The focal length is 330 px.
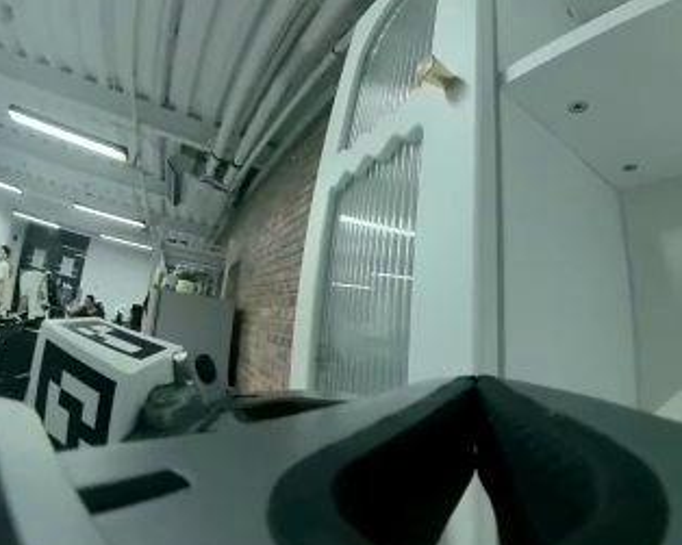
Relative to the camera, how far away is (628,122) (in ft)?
0.54

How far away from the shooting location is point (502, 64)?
18.2 cm

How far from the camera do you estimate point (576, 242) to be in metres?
0.20

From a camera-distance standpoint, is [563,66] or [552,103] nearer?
[563,66]

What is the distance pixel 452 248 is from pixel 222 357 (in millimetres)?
2304

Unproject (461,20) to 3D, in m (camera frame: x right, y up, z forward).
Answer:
(0.080, 0.199, 0.201)

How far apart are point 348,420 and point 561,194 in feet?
0.71

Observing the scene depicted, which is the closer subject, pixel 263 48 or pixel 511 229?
pixel 511 229

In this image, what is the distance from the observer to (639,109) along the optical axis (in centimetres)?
14.9

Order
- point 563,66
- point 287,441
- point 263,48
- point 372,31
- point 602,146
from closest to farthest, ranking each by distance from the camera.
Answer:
1. point 287,441
2. point 563,66
3. point 602,146
4. point 372,31
5. point 263,48

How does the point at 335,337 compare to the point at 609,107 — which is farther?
the point at 335,337

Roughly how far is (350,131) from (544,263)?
0.30 meters

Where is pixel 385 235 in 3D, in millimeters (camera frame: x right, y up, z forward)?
(36, 30, 272)

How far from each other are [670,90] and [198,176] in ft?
11.56

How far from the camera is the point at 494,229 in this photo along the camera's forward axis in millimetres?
163

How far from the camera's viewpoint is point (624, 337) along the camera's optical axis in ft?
0.75

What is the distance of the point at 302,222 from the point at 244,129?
41.80 inches

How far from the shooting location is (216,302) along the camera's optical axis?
2285mm

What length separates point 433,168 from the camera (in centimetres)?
20.3

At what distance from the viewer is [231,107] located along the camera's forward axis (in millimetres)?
1834

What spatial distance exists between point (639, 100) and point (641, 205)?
6.14 inches

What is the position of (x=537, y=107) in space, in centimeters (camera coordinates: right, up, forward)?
(13.3, 11.8, 18.4)

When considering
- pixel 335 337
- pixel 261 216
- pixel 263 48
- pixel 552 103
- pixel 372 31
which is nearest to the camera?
pixel 552 103
